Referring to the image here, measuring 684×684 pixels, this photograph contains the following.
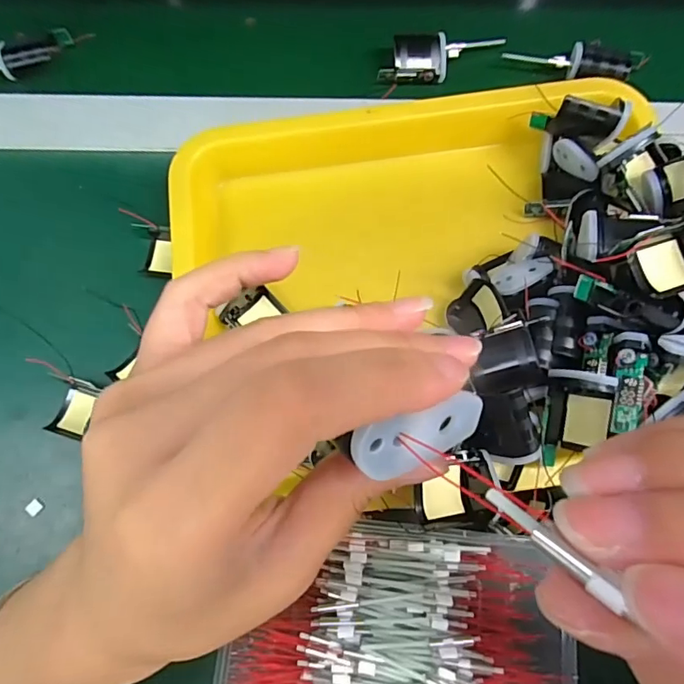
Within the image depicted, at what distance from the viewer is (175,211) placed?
1.066 feet

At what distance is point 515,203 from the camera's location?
0.35 meters

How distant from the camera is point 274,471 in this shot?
88 millimetres

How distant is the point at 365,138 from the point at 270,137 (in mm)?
65

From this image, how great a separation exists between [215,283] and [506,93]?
29.0cm

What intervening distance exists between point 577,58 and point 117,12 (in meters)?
0.63

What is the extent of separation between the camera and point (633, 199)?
28.6 centimetres

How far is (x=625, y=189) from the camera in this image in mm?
286

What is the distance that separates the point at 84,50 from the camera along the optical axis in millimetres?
680

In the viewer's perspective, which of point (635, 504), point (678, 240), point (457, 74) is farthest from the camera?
point (457, 74)

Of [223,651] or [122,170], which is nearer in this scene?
[223,651]

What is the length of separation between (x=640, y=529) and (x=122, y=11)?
85.6 cm

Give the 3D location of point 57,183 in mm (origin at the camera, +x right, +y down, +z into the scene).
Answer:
(-253, -141, 438)

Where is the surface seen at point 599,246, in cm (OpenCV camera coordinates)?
(14.1, -5.3, 27.0)

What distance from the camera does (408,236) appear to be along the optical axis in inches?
13.32

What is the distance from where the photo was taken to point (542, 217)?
0.34 meters

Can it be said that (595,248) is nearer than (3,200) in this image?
Yes

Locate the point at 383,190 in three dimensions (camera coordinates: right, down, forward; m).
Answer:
(0.029, -0.104, 0.339)

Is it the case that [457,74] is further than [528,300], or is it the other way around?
[457,74]

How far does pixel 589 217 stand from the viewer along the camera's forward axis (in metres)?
0.28

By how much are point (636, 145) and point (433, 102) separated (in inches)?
5.13

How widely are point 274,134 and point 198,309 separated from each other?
0.24 m

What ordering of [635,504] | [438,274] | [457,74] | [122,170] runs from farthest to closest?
[122,170] → [457,74] → [438,274] → [635,504]
